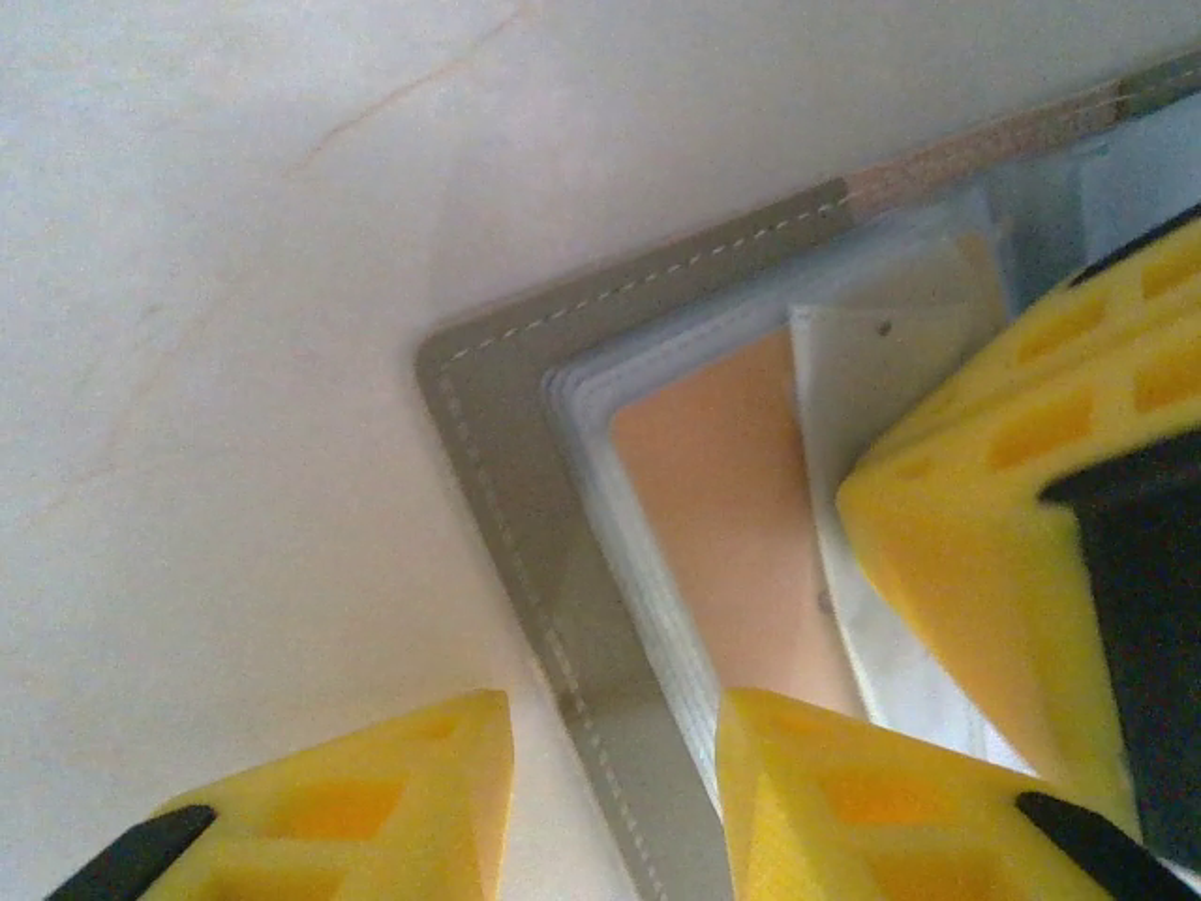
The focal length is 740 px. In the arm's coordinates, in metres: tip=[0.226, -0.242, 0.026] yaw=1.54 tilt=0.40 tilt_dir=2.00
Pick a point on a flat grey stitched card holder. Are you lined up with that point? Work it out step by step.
Flat grey stitched card holder: pixel (498, 453)
Spot straight below the gripper: (588, 682)
Offset right in the image ≈ -0.011 m
Offset up in the image ≈ 0.035 m
Image right, in the arm's axes = (cos(yaw), sin(yaw)) = (cos(1.54), sin(1.54)) = (0.031, 1.000)
Image up, in the arm's axes = (-sin(yaw), cos(yaw)) = (-1.000, 0.031)
Move = offset right × image right + offset up × image up = -0.011 × (0.031, 1.000) + 0.035 × (-1.000, 0.031) = (-0.035, -0.010) m
New position = tip + move = (0.226, -0.242) + (-0.035, -0.010) = (0.191, -0.252) m
Length of the move = √((-0.035)² + (-0.010)²) = 0.036 m
Lined up (within 0.02 m)? 0.036 ≥ 0.02, so no
